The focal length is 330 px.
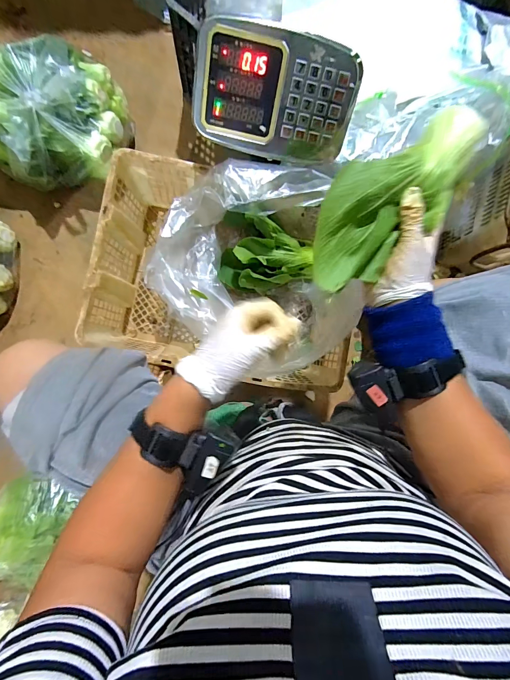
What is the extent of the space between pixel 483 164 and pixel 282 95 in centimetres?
41.9

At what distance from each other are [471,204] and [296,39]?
1.750 feet

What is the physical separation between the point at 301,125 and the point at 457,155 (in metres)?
0.271

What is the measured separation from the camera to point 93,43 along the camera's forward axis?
0.782 m

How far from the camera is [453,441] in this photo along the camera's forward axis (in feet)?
1.068

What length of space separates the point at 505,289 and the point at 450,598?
14.47 inches

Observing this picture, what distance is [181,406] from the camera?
31.3 cm

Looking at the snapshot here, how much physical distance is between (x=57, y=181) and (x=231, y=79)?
475mm

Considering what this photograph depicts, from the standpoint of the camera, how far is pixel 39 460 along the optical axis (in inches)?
14.89

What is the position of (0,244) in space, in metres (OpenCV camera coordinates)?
(-0.564, -0.211, 0.720)

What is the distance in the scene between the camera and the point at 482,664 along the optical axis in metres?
0.159

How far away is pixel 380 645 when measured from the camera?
0.570 feet

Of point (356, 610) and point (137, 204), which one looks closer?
point (356, 610)

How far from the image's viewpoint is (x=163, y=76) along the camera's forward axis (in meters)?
0.810

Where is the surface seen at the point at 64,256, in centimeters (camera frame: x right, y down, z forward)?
(-45.6, -19.9, 77.8)

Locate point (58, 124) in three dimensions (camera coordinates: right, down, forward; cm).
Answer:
(-40.1, -44.0, 66.5)

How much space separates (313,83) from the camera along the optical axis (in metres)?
0.473

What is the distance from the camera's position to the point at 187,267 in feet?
1.972

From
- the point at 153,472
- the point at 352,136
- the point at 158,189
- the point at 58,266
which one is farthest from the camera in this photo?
the point at 58,266

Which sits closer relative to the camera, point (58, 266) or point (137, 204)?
point (137, 204)

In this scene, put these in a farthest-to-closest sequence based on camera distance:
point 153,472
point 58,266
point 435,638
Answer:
point 58,266 → point 153,472 → point 435,638

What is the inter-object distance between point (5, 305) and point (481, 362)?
92.9 cm

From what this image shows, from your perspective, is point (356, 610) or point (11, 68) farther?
point (11, 68)
